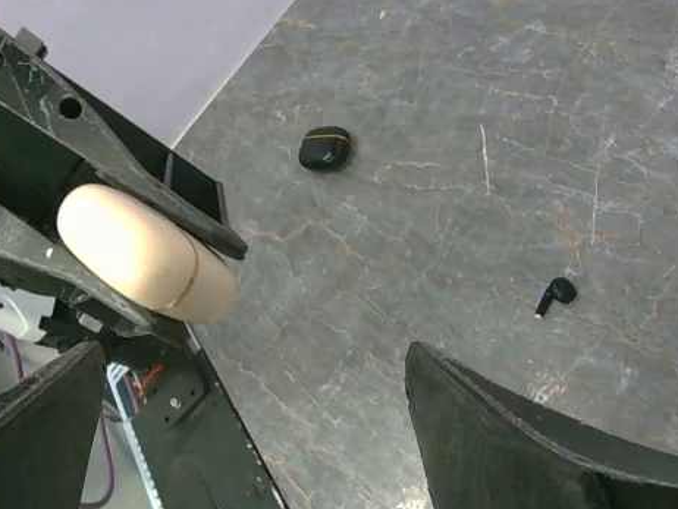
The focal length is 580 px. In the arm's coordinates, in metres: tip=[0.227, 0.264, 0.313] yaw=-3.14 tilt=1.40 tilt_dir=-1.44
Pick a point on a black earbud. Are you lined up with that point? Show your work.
Black earbud: at (553, 295)
Where the gripper would land if lowered vertically: (542, 489)
Error right in the picture: about 0.036 m
Error up in the picture: about 0.122 m
Picture right, in the arm's axes = (cos(yaw), sin(yaw)) = (cos(-3.14), sin(-3.14)) = (-1.000, -0.002)
Picture up, in the arm's axes = (-sin(yaw), cos(yaw)) = (0.002, -1.000)
Move = error right * picture right + error up * picture up = 0.036 * (-1.000, -0.002) + 0.122 * (0.002, -1.000) = (-0.036, -0.122) m
New position = tip + move = (0.227, 0.264) + (-0.036, -0.122) = (0.191, 0.142) m
Length of the move = sqrt((-0.036)^2 + (-0.122)^2) = 0.127 m
Lined up (within 0.02 m)? 0.127 >= 0.02, so no
